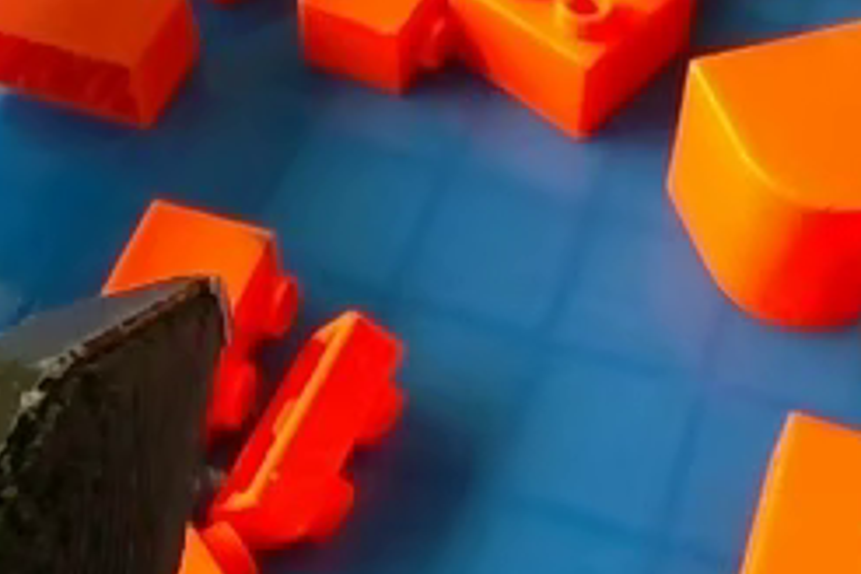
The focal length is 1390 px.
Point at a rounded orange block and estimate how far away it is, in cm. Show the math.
Location: (806, 152)
Opposite edges: (776, 43), (842, 323)
Size in pixels = sqrt((842 - 776)^2 + (323 - 43)^2) = 288 px
Real size ≈ 4.2 cm
Depth = focal length * real size / size in pixels = 1390 * 4.2 / 288 = 20.3 cm
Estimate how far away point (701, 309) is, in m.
0.210
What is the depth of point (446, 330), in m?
0.205
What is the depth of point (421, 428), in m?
0.195
